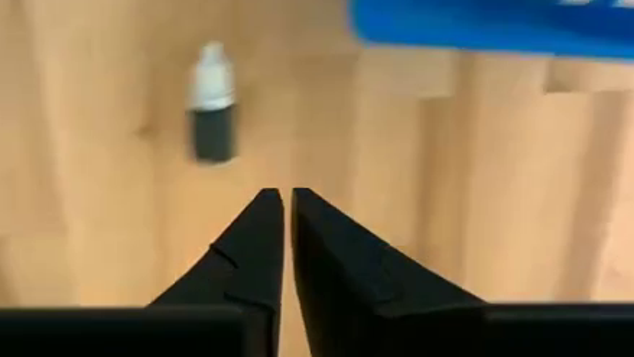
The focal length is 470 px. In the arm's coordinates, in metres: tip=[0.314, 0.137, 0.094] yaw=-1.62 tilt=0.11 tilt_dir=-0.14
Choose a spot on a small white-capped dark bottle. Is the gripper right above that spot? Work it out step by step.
Small white-capped dark bottle: pixel (213, 120)
Going straight down, the gripper lands at: (273, 116)
Error right in the picture ≈ -0.025 m
Error up in the picture ≈ 0.002 m
Picture right, in the arm's axes = (cos(yaw), sin(yaw)) = (cos(-1.62), sin(-1.62)) = (-0.049, -0.999)
Picture up, in the arm's axes = (-sin(yaw), cos(yaw)) = (0.999, -0.049)
Move = error right · picture right + error up · picture up = -0.025 · (-0.049, -0.999) + 0.002 · (0.999, -0.049) = (0.003, 0.025) m
Target = tip + move = (0.314, 0.137) + (0.003, 0.025) = (0.317, 0.162) m
Length of the move = √(0.003² + 0.025²) = 0.025 m
Lined up (within 0.02 m)? 0.025 ≥ 0.02, so no
